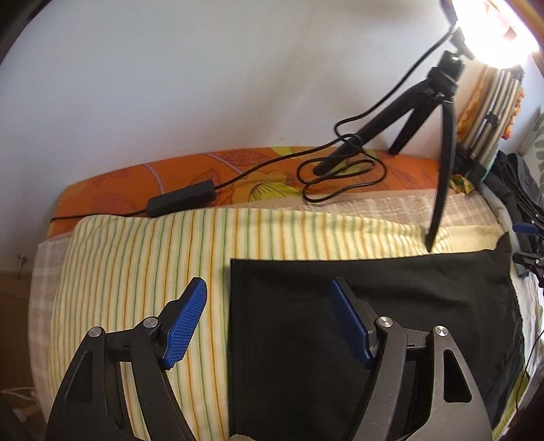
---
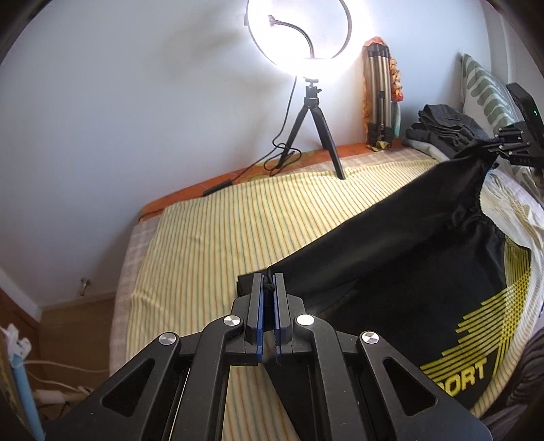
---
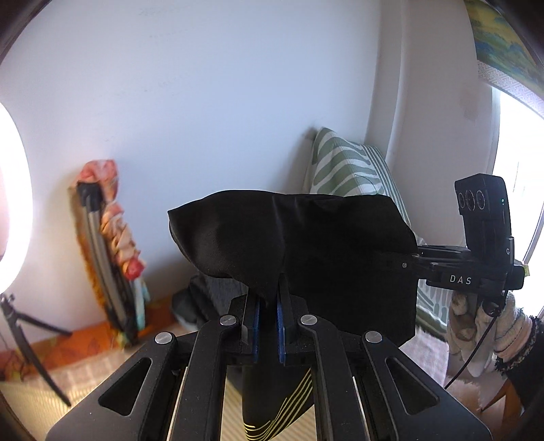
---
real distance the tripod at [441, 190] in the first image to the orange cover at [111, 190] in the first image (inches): 13.3
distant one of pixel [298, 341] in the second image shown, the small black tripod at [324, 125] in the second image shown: small black tripod at [324, 125] in the second image shown
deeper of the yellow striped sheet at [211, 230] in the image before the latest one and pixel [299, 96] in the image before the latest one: pixel [299, 96] in the image before the latest one
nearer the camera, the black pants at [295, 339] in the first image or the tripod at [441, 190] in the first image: black pants
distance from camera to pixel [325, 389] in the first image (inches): 3.8
